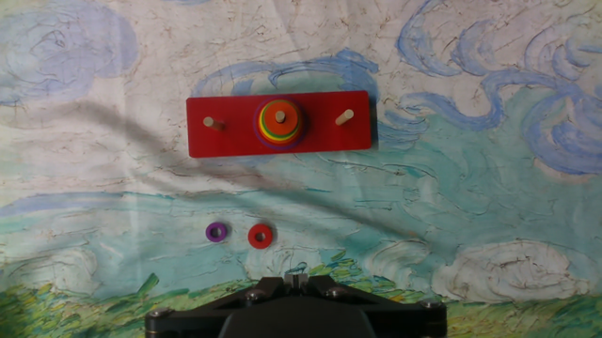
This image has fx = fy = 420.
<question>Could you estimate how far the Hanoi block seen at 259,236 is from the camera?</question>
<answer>around 42.3 cm</answer>
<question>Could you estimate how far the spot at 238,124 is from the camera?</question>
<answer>around 41.5 cm</answer>
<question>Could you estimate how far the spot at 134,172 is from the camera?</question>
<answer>around 41.8 cm</answer>
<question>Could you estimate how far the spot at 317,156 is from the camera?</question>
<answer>around 42.9 cm</answer>
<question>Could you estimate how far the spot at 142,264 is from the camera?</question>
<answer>around 41.7 cm</answer>
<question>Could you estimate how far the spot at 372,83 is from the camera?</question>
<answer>around 43.4 cm</answer>
